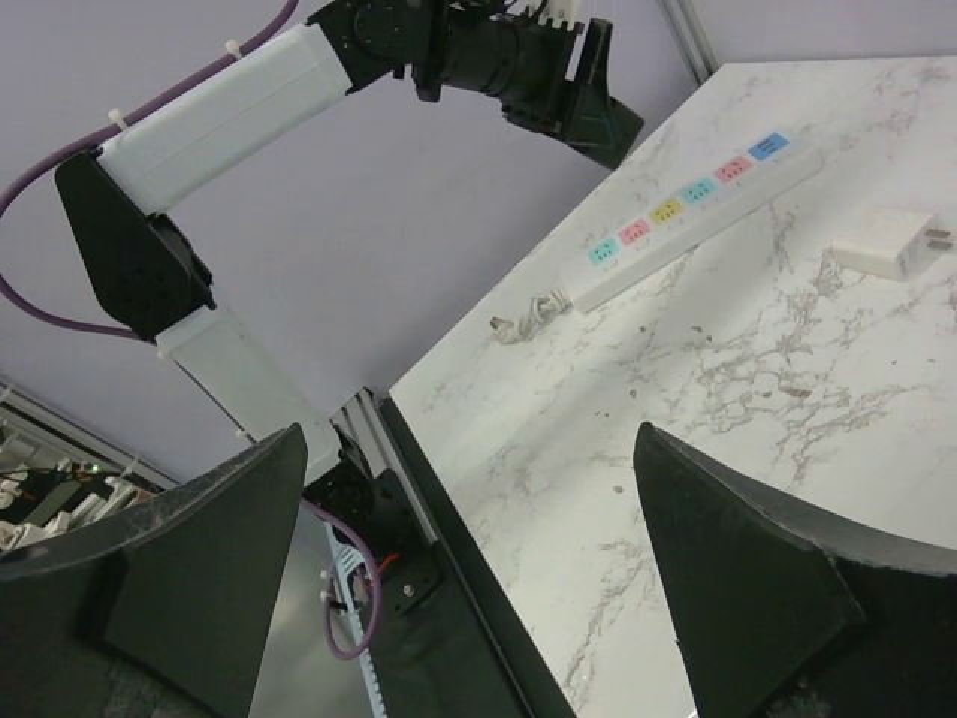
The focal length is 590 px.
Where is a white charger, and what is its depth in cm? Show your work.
Location: (888, 243)
Endpoints: (868, 213), (911, 272)
Span in the image = √((911 − 868)² + (272 − 213)²) = 73 px
Physical span ≈ 6.4 cm
Depth = focal length × physical span / span in the image = 590 × 6.4 / 73 = 51.7 cm
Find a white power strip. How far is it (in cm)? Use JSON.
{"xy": [775, 163], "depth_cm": 61.5}
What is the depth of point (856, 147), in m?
0.602
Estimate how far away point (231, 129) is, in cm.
41.4
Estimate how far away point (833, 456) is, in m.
0.426
